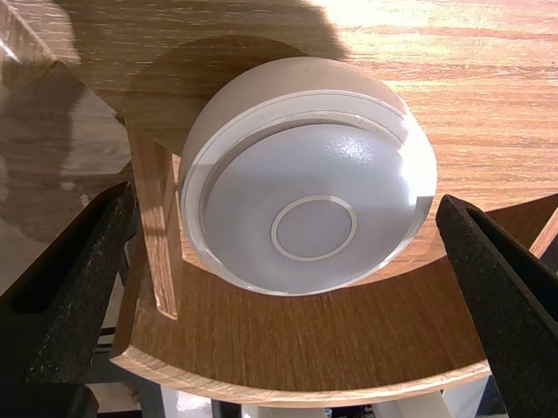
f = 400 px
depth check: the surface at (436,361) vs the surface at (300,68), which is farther The surface at (436,361) is the more distant one.
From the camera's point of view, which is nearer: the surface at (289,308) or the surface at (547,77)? The closer one is the surface at (547,77).
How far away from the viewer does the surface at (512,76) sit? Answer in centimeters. Close to 16.1 cm.
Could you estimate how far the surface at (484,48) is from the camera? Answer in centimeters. The surface at (484,48) sits about 15.1 cm away.
